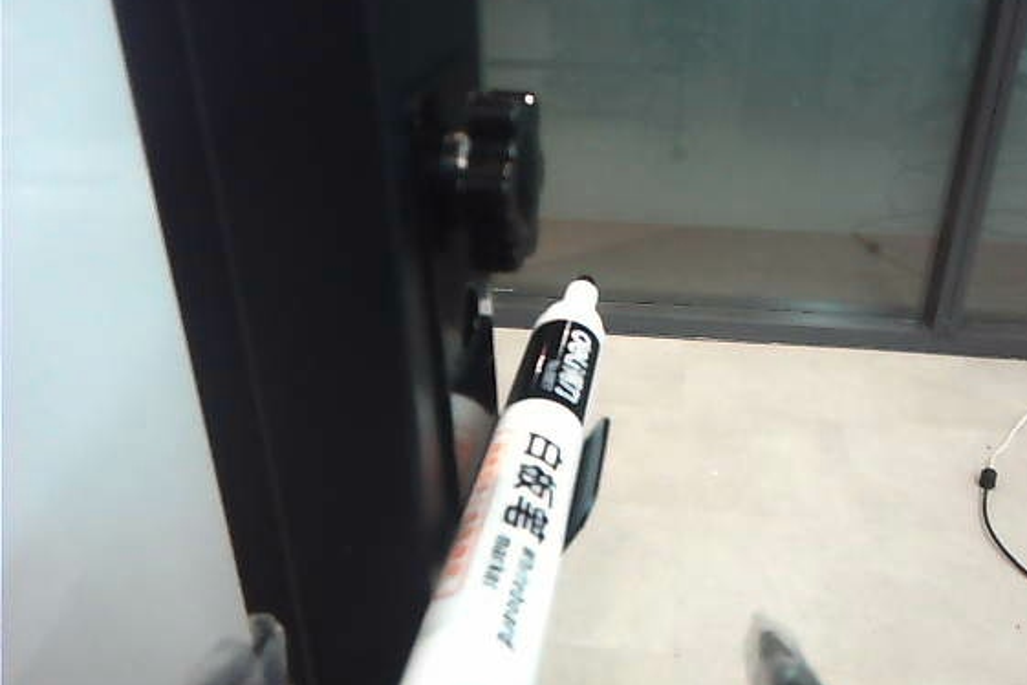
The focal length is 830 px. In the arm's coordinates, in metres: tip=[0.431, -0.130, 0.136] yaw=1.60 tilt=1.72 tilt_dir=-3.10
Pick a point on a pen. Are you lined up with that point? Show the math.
Pen: at (511, 548)
Going straight down, the gripper lands at: (518, 647)
Offset right in the image ~ -0.002 m
Offset up in the image ~ 0.012 m
Image right, in the arm's axes = (cos(yaw), sin(yaw)) = (cos(1.60), sin(1.60)) = (-0.029, 1.000)
Image up, in the arm's axes = (-sin(yaw), cos(yaw)) = (-1.000, -0.029)
Move = offset right * image right + offset up * image up = -0.002 * (-0.029, 1.000) + 0.012 * (-1.000, -0.029) = (-0.012, -0.002) m
Goal = tip + move = (0.431, -0.130) + (-0.012, -0.002) = (0.419, -0.132) m
Distance to move = sqrt((-0.012)**2 + (-0.002)**2) = 0.012 m
Lined up (within 0.02 m)? 0.012 < 0.02, so yes
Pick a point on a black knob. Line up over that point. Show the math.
Black knob: at (493, 176)
Going straight down, the gripper lands at: (518, 647)
Offset right in the image ~ -0.004 m
Offset up in the image ~ 0.016 m
Image right, in the arm's axes = (cos(yaw), sin(yaw)) = (cos(1.60), sin(1.60)) = (-0.029, 1.000)
Image up, in the arm's axes = (-sin(yaw), cos(yaw)) = (-1.000, -0.029)
Move = offset right * image right + offset up * image up = -0.004 * (-0.029, 1.000) + 0.016 * (-1.000, -0.029) = (-0.016, -0.004) m
Goal = tip + move = (0.431, -0.130) + (-0.016, -0.004) = (0.415, -0.134) m
Distance to move = sqrt((-0.016)**2 + (-0.004)**2) = 0.016 m
Lined up before moving (within 0.02 m)? 0.016 < 0.02, so yes
